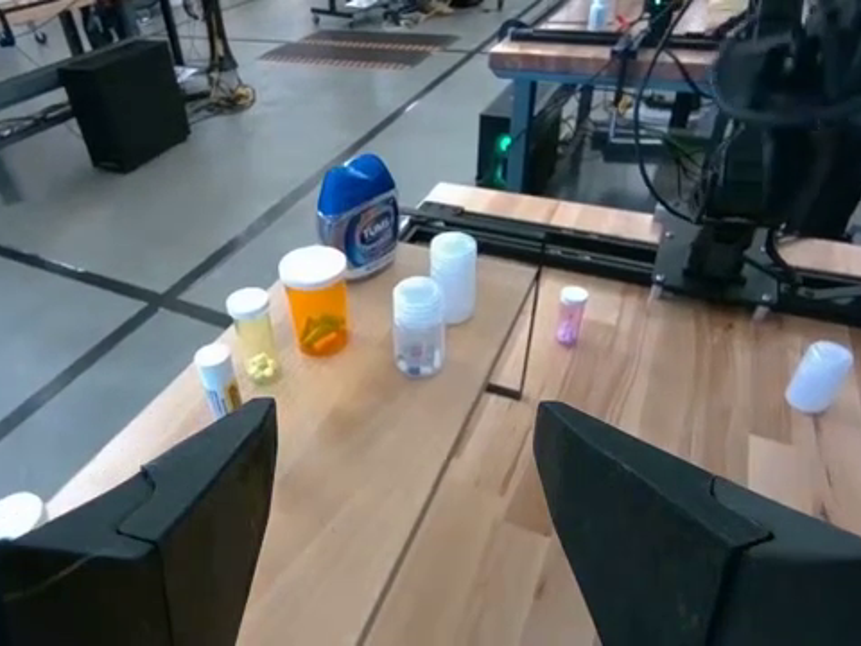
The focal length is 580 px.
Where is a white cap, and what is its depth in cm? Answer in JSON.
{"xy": [311, 268], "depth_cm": 38.5}
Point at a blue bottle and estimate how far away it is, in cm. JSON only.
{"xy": [357, 214], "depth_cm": 44.7}
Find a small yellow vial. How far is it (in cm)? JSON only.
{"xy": [246, 304], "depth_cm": 36.8}
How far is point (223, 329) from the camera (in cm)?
204.9
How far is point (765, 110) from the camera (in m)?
0.445
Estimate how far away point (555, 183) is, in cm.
248.1
